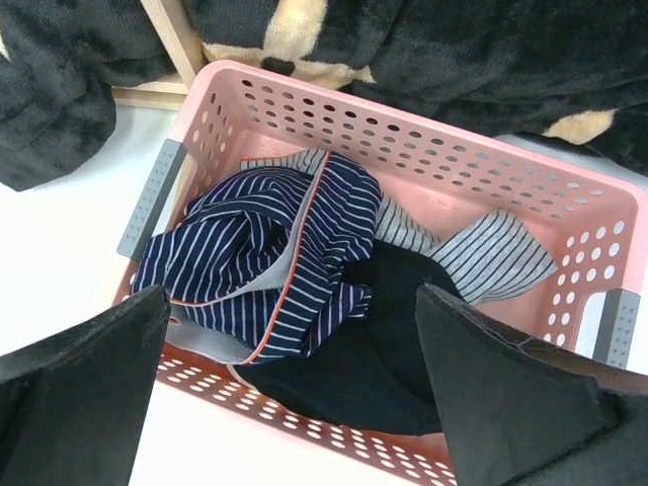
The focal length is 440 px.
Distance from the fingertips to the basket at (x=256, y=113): 217 millimetres.
